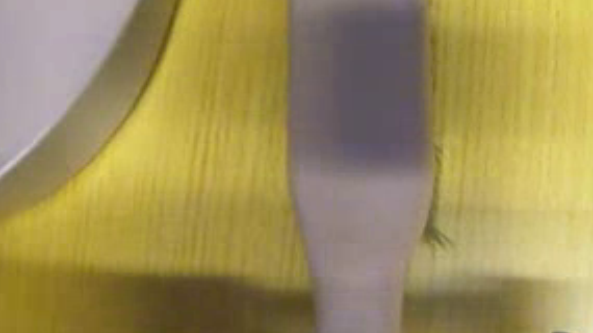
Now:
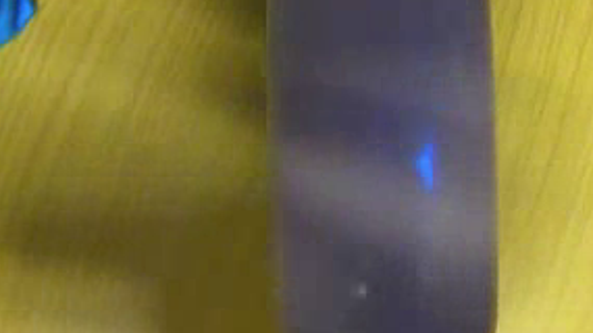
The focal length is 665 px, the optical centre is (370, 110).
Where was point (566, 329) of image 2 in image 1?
out of view
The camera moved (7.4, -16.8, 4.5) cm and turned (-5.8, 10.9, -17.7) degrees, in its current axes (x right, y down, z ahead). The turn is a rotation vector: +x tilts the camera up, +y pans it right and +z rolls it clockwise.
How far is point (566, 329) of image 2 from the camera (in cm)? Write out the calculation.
Same point in image 1: out of view, so can't triangulate
Depth by eye ≈ 18.4 cm
